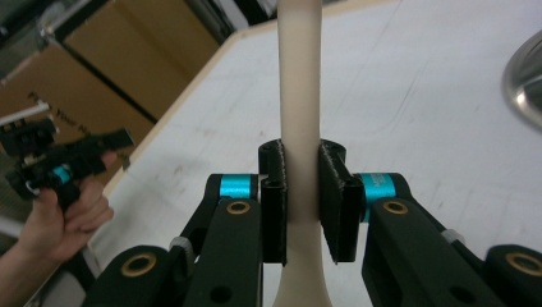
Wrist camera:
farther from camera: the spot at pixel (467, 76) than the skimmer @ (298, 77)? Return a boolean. true
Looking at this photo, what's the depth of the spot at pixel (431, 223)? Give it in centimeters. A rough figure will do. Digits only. 6
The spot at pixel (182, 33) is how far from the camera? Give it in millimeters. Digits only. 1928
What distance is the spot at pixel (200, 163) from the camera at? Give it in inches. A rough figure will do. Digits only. 16
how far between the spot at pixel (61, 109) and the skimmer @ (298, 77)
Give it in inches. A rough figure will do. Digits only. 79
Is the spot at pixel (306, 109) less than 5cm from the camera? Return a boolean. false
